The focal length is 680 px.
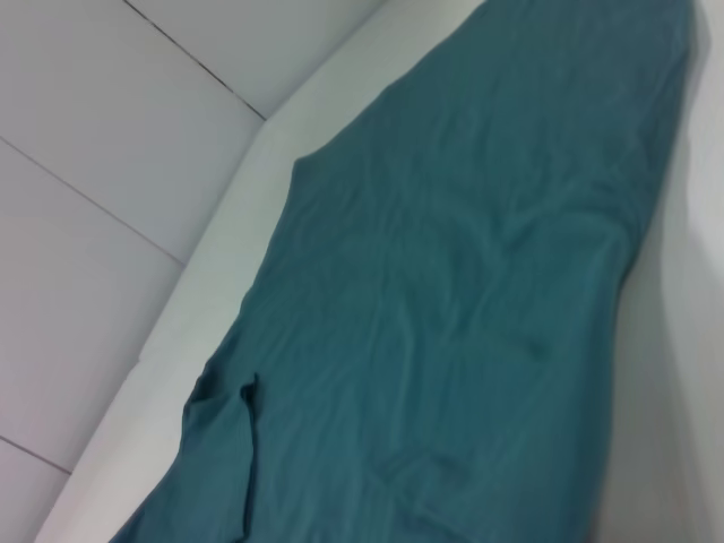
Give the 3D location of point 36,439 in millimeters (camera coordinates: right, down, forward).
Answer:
(-461, 229, 963)

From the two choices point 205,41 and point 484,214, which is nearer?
point 484,214

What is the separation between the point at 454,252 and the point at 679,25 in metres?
0.19

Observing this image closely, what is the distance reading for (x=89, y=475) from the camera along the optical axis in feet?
2.84

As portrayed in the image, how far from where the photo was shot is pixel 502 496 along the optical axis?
30.1cm

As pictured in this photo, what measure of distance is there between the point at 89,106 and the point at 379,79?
22.14 inches

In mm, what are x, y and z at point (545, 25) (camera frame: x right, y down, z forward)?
(146, -206, 570)

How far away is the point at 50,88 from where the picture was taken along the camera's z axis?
1141 millimetres

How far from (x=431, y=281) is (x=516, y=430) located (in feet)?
0.53

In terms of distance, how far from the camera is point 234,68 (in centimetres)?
132.8

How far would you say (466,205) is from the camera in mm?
487

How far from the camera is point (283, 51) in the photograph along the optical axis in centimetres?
126.8

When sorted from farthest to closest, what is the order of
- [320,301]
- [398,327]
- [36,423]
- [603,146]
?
[36,423]
[320,301]
[398,327]
[603,146]

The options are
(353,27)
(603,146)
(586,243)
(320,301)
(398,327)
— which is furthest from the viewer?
(353,27)

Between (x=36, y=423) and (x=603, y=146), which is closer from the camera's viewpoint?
(x=603, y=146)

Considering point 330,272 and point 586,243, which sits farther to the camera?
point 330,272

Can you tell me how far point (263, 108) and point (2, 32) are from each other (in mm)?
469

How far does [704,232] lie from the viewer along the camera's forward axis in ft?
1.00

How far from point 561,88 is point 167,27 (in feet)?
3.34

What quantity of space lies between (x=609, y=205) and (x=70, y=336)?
89.4 cm

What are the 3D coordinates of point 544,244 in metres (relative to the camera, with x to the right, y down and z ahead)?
(0.100, -0.017, 0.388)

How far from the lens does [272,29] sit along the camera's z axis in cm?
124.0

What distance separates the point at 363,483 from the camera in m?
0.38
